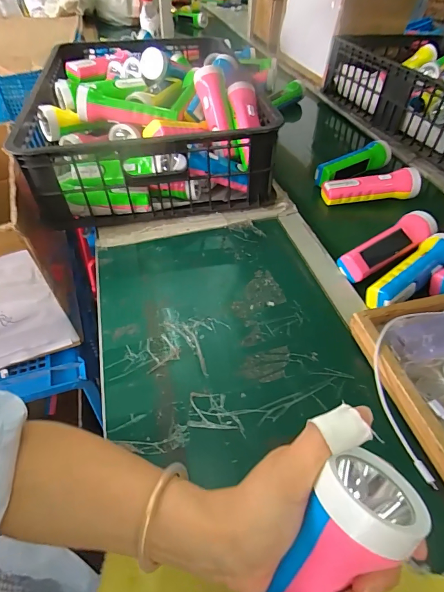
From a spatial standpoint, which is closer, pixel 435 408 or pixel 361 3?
pixel 435 408

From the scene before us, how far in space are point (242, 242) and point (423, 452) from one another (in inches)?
14.13

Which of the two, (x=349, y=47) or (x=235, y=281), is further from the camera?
(x=349, y=47)

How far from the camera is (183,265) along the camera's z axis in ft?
1.728

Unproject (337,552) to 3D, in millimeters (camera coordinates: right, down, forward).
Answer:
(54, 121, 170)

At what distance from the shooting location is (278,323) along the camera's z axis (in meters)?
0.452

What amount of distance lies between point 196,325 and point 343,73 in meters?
0.834

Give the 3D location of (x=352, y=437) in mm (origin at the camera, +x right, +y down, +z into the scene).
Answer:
(65, 71, 181)

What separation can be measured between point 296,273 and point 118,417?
298 mm

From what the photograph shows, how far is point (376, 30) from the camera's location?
935 millimetres

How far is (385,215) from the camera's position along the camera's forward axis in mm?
662

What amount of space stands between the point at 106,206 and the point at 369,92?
2.268 feet

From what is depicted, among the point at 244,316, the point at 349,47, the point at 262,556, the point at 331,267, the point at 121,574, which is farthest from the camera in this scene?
the point at 349,47

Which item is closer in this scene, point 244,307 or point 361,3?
point 244,307

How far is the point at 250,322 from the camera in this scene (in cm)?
45.3

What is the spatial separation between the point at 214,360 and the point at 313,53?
112.2 centimetres

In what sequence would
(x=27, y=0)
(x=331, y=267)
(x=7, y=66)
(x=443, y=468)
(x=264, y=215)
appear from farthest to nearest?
1. (x=27, y=0)
2. (x=7, y=66)
3. (x=264, y=215)
4. (x=331, y=267)
5. (x=443, y=468)

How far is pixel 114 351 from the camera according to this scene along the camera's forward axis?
16.81 inches

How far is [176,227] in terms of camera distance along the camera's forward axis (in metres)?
0.588

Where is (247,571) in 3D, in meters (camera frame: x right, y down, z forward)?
(0.013, 0.142, 0.185)

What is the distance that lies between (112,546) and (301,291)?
351mm

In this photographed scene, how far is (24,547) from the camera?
37.4 centimetres

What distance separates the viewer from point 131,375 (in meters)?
0.404
